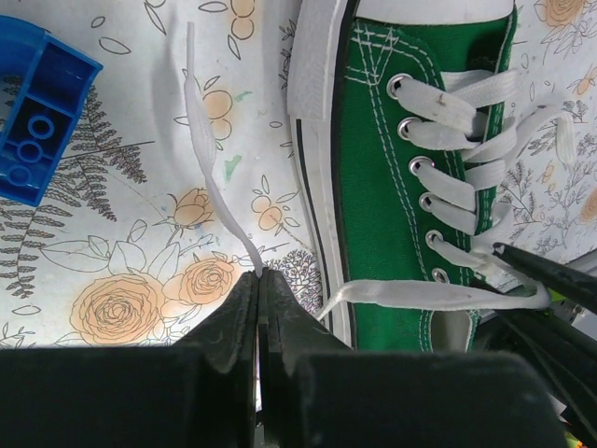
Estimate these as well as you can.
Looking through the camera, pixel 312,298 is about 23.5 centimeters away.
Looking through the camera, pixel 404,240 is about 18.8 centimeters away.
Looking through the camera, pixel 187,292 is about 18.6 centimeters away.
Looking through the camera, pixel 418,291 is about 17.5 centimeters away.
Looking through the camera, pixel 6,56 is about 10.5 centimeters away.
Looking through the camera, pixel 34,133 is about 10.9 centimeters away.
